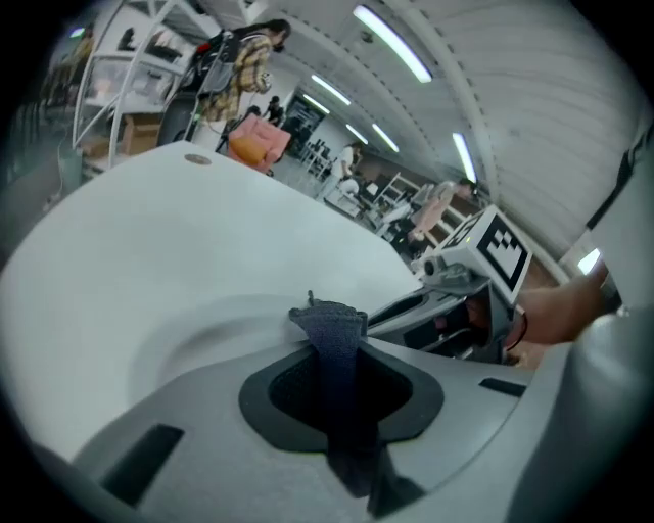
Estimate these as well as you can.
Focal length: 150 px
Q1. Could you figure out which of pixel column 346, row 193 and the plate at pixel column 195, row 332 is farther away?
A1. pixel column 346, row 193

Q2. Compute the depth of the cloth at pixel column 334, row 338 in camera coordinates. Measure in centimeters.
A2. 7.8 centimeters

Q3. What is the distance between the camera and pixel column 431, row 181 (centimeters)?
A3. 398.0 centimeters

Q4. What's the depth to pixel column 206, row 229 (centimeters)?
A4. 15.2 centimeters

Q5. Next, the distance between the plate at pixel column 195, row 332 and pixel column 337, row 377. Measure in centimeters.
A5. 10.7 centimeters

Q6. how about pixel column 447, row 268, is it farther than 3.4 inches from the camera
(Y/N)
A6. Y

